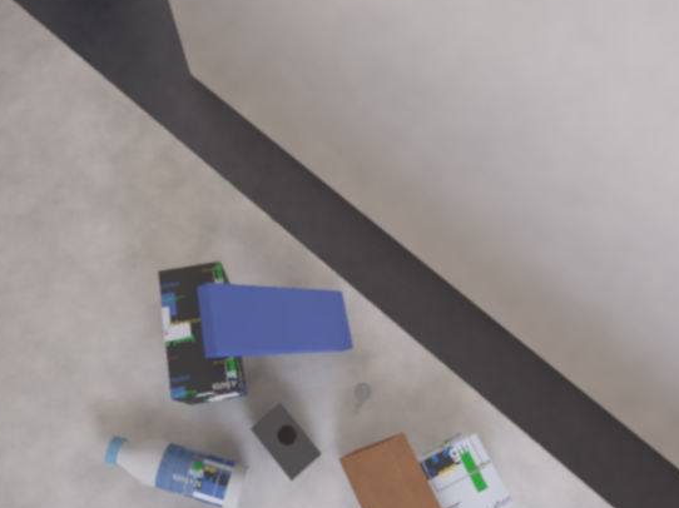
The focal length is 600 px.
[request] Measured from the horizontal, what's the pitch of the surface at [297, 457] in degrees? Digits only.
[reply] 0
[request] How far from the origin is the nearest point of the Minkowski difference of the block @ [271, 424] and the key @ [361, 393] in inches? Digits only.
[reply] 2
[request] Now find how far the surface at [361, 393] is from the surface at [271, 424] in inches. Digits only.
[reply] 5
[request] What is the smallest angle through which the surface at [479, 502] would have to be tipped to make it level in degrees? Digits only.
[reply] 0
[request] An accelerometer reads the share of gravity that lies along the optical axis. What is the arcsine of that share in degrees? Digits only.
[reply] 73
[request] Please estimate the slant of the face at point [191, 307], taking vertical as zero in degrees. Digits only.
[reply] 90
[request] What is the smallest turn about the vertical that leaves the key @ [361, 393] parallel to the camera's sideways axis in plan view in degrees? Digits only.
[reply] 71
